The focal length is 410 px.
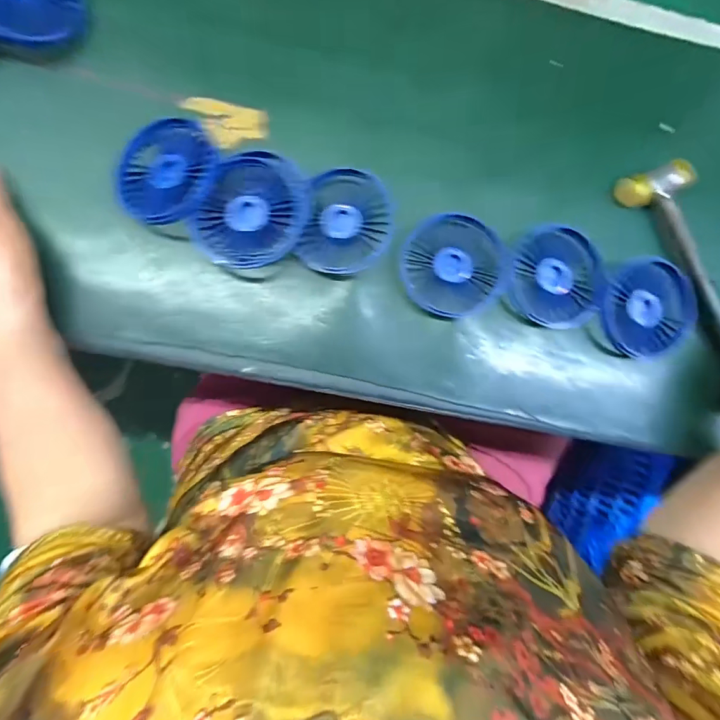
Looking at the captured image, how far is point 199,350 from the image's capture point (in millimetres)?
348

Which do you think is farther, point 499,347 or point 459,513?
point 499,347

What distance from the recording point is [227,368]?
1.125ft

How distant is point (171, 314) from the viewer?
343mm

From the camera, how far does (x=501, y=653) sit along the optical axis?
7.67 inches

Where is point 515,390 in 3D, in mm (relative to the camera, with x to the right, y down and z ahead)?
(135, 25, 359)

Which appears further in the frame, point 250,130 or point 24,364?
point 250,130

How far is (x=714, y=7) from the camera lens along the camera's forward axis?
1.405 feet

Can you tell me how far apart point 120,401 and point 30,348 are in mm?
747

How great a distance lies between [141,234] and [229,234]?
0.071m

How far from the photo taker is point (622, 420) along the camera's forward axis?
37.9 centimetres

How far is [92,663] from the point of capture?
0.181 metres

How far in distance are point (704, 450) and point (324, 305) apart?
38.1cm

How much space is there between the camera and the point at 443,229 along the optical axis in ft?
1.145

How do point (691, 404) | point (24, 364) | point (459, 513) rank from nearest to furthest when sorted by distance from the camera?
point (459, 513) < point (24, 364) < point (691, 404)

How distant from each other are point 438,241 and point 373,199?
0.214 feet

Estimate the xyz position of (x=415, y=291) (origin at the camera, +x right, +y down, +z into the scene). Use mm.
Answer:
(47, -59, 348)

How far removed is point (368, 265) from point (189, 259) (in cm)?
14.7

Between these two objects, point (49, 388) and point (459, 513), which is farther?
point (49, 388)

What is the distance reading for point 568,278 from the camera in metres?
0.361

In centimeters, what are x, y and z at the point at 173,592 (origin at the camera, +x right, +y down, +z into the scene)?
(-9.3, 11.5, 21.3)

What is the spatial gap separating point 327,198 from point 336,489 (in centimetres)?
22.5

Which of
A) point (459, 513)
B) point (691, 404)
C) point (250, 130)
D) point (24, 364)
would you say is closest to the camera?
point (459, 513)
